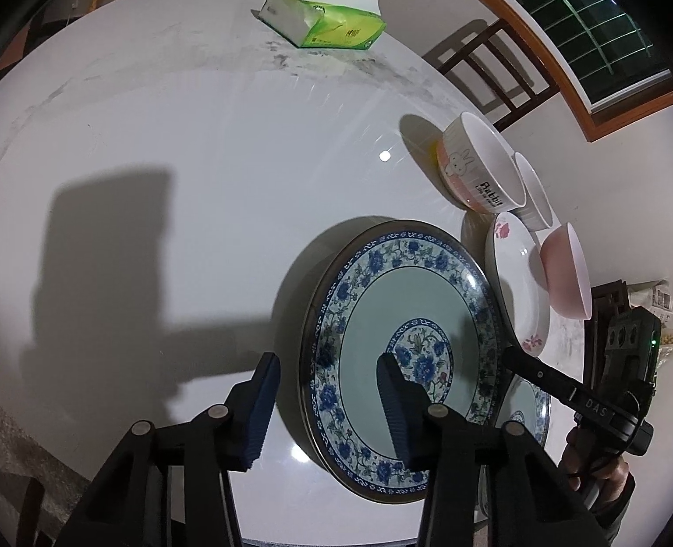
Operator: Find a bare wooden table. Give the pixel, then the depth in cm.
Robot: I don't see any bare wooden table in this image.
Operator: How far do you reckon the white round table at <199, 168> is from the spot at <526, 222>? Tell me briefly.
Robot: Just about 36 cm.
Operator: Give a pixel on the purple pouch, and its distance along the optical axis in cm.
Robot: I don't see the purple pouch anywhere in the frame.
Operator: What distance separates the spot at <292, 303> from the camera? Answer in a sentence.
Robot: The depth is 15 cm.
